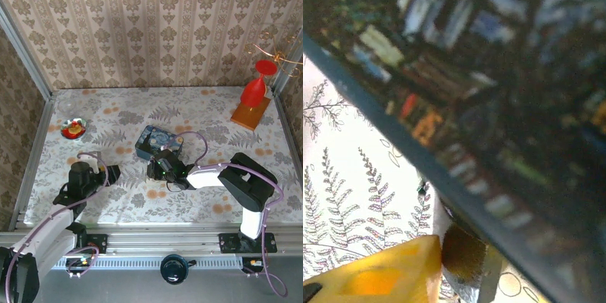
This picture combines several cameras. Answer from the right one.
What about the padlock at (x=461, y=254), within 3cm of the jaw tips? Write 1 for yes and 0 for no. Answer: 1
